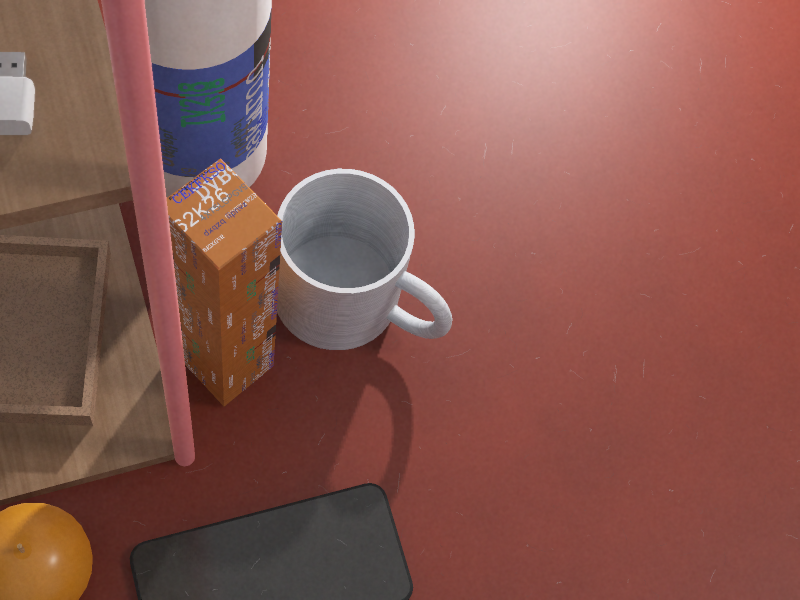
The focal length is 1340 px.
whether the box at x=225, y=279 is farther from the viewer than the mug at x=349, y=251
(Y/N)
N
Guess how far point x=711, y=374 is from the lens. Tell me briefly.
Around 81.8 cm.
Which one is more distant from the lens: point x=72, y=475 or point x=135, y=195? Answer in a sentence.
Point x=72, y=475 sits farther back.
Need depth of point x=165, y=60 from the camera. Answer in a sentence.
The camera is 67.7 cm from point x=165, y=60.
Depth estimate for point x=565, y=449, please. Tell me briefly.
Depth: 78.9 cm.
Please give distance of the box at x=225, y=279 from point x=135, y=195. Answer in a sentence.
I'd say 15.8 cm.
